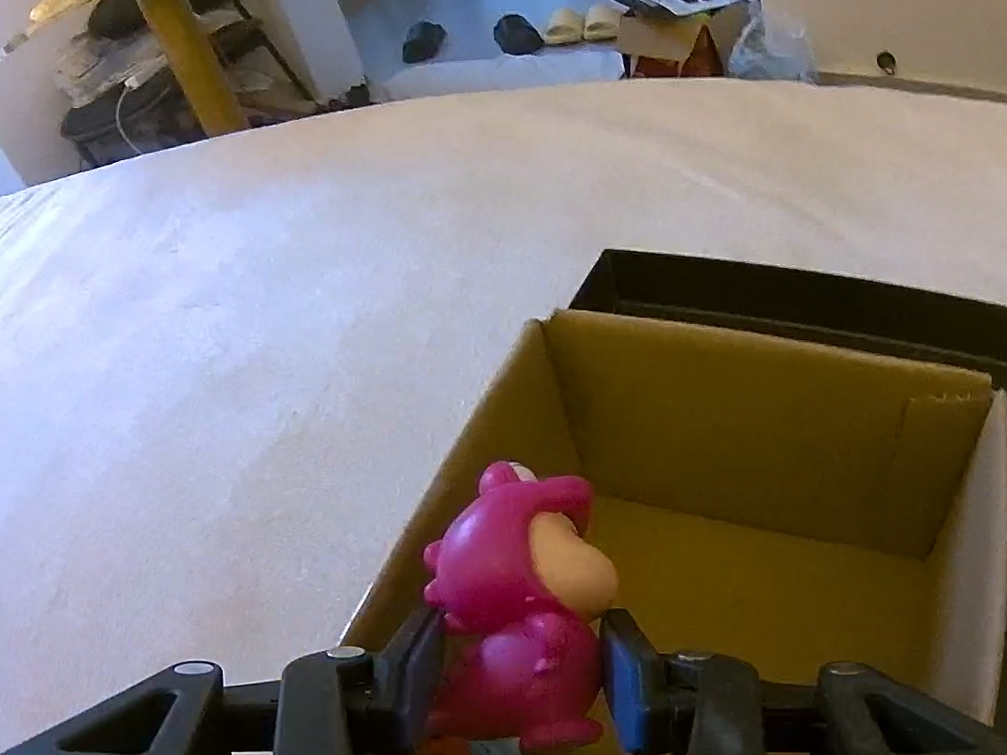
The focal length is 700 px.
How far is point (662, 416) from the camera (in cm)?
23.8
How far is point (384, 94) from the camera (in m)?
1.65
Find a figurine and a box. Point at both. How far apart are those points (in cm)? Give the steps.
Figurine: at (519, 583), depth ≈ 12.6 cm
Box: at (800, 507), depth ≈ 23.9 cm
Difference across the image ≈ 10.1 cm
Depth difference = 23.9 − 12.6 = 11.3 cm
Straight-line distance = √(difference across the image² + depth difference²) = √(10.1² + 11.3²) = 15.2 cm
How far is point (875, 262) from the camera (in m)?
0.34
